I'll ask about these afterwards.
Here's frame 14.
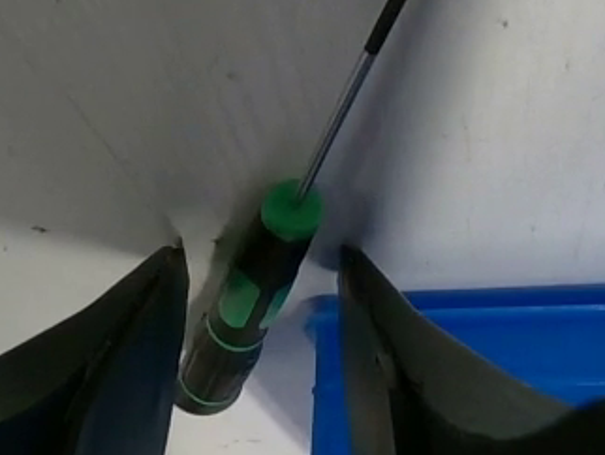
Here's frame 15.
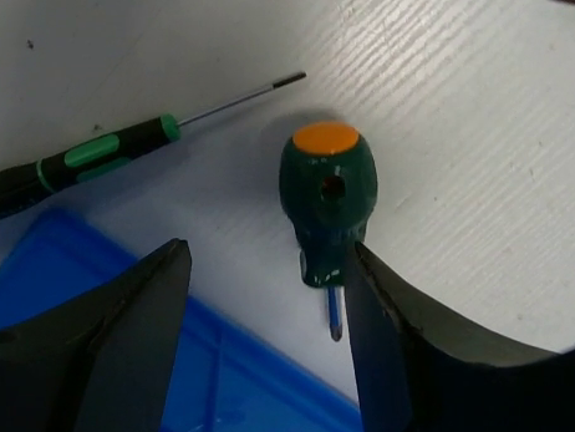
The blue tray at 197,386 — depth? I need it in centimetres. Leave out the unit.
17.0

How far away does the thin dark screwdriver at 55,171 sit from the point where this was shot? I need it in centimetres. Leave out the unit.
17.0

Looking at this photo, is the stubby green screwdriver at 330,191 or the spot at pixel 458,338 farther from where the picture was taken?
stubby green screwdriver at 330,191

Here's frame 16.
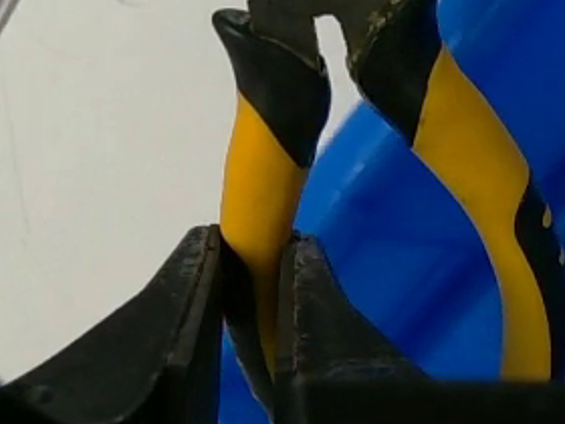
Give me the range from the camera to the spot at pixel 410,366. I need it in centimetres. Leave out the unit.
8.4

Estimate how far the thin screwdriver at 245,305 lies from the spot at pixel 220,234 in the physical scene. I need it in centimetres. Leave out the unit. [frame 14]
1.5

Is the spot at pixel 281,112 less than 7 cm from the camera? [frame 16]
Nope.

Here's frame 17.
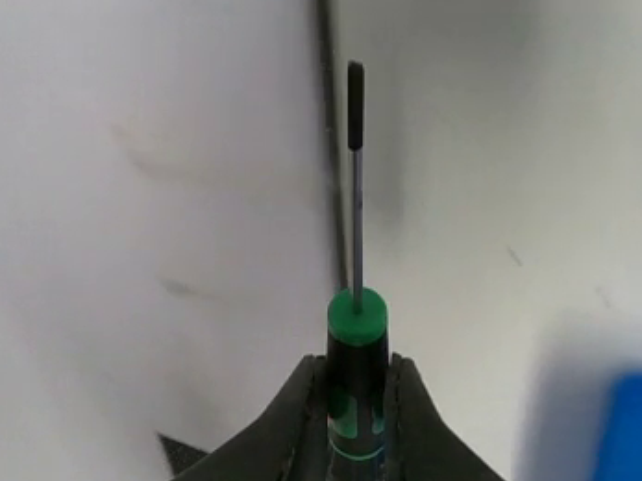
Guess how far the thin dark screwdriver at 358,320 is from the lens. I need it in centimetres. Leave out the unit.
12.5

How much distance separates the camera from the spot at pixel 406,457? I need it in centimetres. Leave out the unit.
8.9

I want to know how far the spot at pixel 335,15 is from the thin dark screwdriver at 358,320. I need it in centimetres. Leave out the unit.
14.9

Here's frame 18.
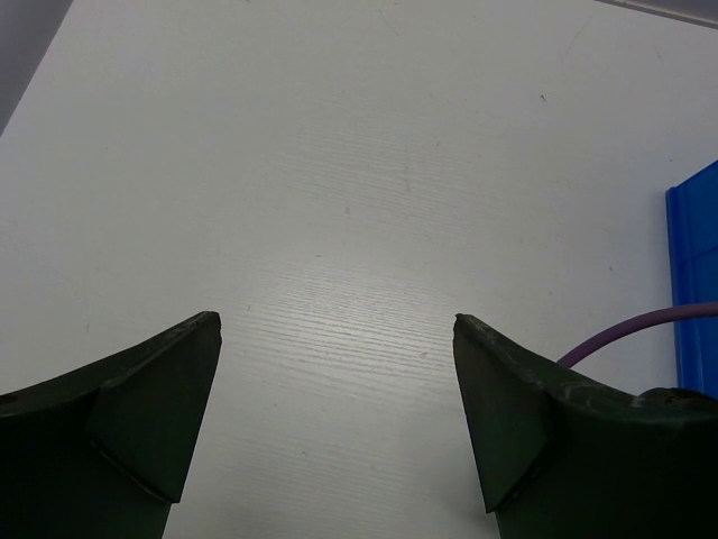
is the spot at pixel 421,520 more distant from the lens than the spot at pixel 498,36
Nope.

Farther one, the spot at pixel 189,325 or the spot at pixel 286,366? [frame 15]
spot at pixel 286,366

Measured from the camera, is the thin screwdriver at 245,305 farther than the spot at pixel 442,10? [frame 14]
Yep.

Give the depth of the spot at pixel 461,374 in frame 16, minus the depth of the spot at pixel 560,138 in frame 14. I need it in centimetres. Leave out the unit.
12.3

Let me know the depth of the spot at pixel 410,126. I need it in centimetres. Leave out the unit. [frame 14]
10.5

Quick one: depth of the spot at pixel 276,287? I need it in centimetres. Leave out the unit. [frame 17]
32.6

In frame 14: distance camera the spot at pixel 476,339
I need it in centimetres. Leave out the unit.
15.8

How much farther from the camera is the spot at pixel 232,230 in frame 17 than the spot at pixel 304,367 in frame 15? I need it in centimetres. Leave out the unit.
8.8

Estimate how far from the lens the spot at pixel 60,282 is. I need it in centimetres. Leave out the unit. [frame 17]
39.4

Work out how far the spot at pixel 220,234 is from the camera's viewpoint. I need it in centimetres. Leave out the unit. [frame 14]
13.9

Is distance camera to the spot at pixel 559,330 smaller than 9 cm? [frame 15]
Nope.

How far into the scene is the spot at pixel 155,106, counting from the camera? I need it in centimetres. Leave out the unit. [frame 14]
10.3

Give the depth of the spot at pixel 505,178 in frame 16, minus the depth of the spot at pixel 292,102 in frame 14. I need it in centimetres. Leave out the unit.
2.2

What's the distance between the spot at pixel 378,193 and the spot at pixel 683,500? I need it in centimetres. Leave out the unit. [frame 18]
37.7

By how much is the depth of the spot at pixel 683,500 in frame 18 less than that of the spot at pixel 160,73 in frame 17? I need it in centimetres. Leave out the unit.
23.9

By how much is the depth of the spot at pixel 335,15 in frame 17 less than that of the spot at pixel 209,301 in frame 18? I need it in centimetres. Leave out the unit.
11.8

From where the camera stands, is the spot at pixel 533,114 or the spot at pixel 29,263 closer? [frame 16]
spot at pixel 533,114

